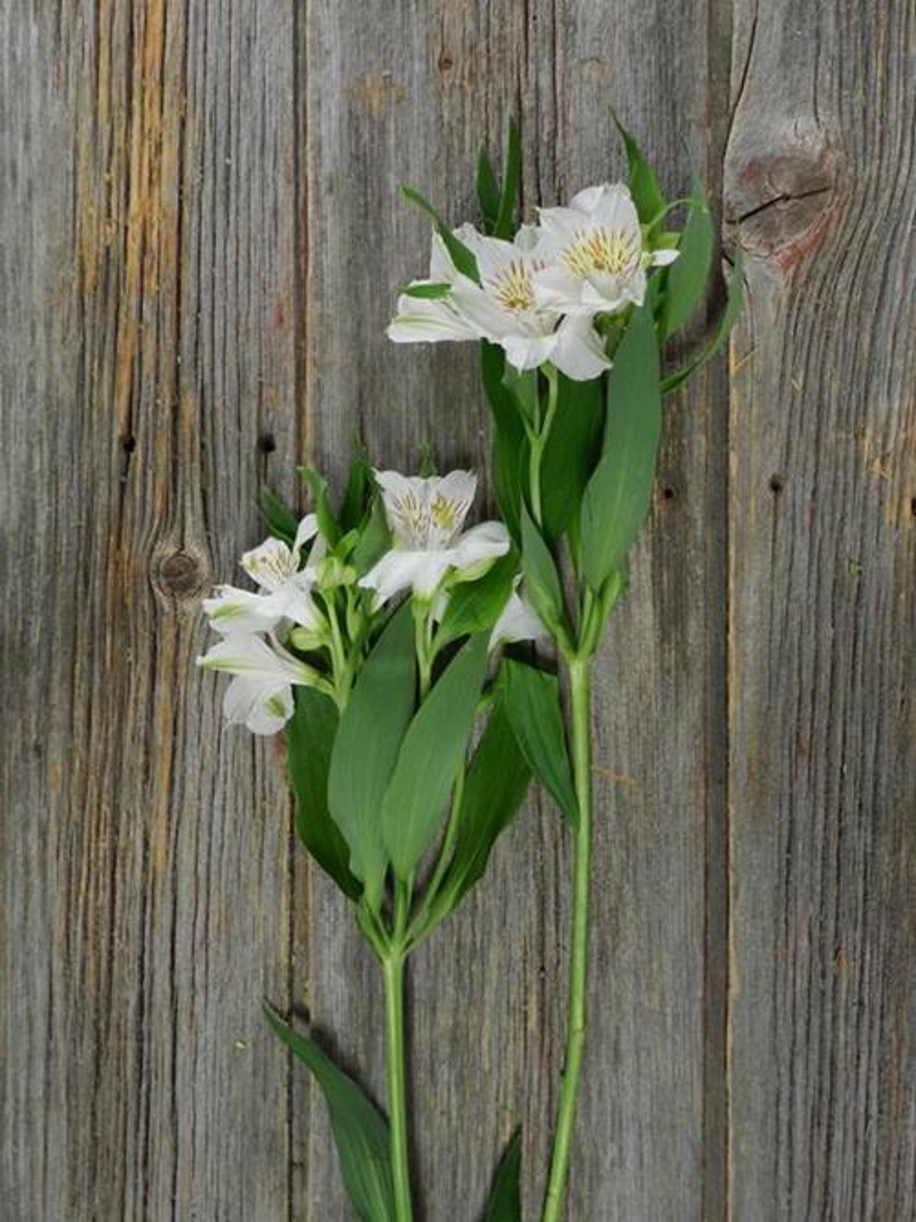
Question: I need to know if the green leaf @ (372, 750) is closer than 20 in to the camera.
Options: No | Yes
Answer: No

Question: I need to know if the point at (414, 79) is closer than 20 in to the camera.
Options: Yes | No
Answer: No

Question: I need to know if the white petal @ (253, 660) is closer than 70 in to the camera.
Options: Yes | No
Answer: Yes

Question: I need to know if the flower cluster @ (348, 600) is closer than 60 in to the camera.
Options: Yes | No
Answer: Yes

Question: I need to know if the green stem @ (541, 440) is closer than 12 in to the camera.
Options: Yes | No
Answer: No

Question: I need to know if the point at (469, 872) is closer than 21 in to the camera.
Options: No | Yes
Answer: No

